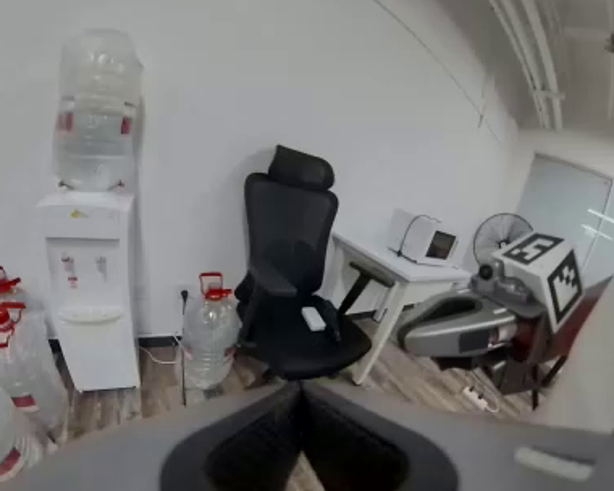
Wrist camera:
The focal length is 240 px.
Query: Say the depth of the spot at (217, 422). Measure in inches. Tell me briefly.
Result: The distance between the lens and the spot at (217, 422) is 2.5 inches.
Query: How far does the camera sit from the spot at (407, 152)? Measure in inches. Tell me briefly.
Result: The spot at (407, 152) appears at a camera distance of 61.8 inches.
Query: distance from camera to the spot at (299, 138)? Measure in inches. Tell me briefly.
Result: The depth of the spot at (299, 138) is 45.9 inches.
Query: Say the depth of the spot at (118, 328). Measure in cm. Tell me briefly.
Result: From the viewpoint of this photo, the spot at (118, 328) is 74.2 centimeters away.
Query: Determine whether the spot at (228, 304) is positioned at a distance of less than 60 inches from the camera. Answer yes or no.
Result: Yes.
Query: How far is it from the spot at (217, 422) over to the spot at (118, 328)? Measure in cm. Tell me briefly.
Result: From the spot at (217, 422) to the spot at (118, 328) it is 99.7 centimeters.
